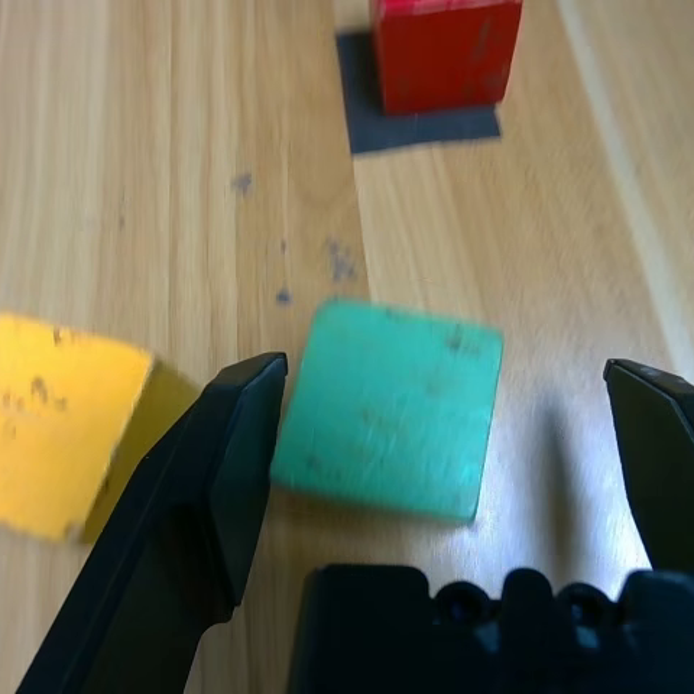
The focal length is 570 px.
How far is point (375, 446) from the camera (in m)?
0.109
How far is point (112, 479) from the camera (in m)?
0.111
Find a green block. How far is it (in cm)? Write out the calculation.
Location: (385, 430)
Opposite edges: (294, 392), (489, 424)
Apparent size = sqrt((489 - 294)^2 + (424 - 392)^2) = 198 px
Real size ≈ 3.9 cm
Distance from the camera = focal length * real size / apparent size = 570 * 3.9 / 198 = 11.2 cm
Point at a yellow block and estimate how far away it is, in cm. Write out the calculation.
Location: (57, 411)
Opposite edges: (31, 532), (89, 335)
Apparent size = sqrt((89 - 31)^2 + (532 - 335)^2) = 205 px
Real size ≈ 3.9 cm
Distance from the camera = focal length * real size / apparent size = 570 * 3.9 / 205 = 10.8 cm
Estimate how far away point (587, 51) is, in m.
0.197
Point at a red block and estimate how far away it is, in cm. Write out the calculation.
Location: (446, 51)
Opposite edges: (376, 57), (511, 57)
Apparent size = 511 - 376 = 135 px
Real size ≈ 4.1 cm
Distance from the camera = focal length * real size / apparent size = 570 * 4.1 / 135 = 17.3 cm
